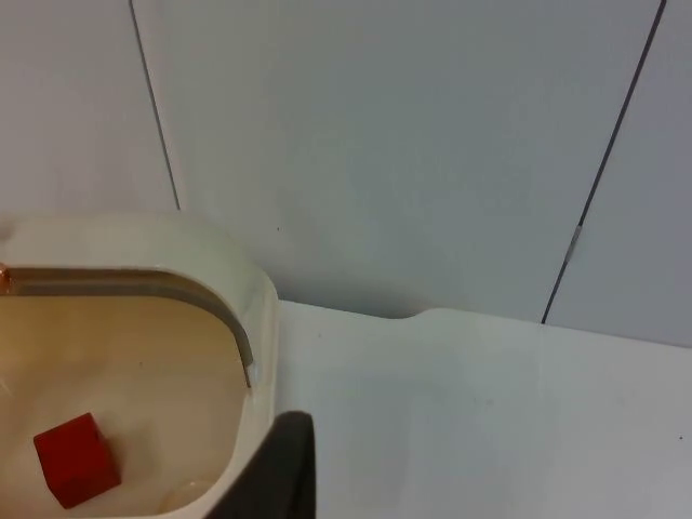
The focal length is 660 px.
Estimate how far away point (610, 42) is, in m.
0.48
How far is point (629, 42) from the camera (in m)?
0.47
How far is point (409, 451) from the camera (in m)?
0.61
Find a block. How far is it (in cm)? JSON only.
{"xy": [76, 460], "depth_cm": 54.6}
